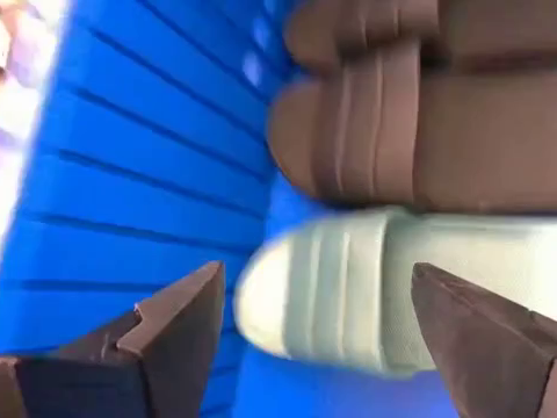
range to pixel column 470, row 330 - 3.0 in
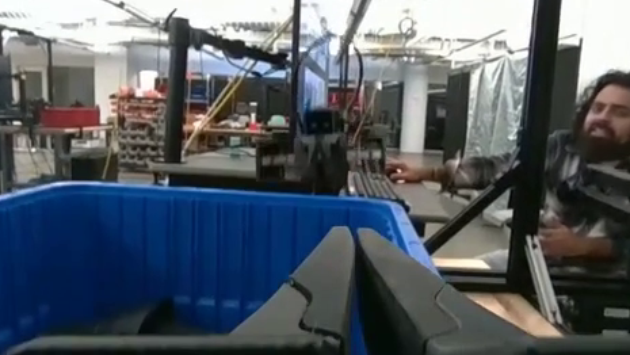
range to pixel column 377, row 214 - 19.5 in
